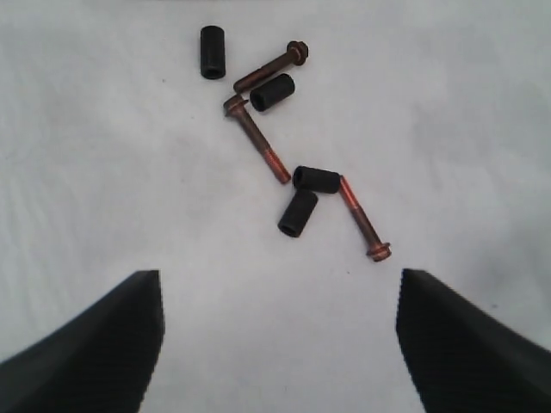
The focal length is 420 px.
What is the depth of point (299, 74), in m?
0.346
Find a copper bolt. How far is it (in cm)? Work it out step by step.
Pixel: (380, 251)
Endpoints: (339, 191), (384, 258)
Span in the image = sqrt((384 - 339)^2 + (258 - 191)^2) = 81 px
Physical span: about 6.4 cm
Distance from the camera = focal length * physical span / span in the image = 420 * 6.4 / 81 = 33.2 cm
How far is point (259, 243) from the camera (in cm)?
29.9
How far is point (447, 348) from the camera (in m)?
0.091
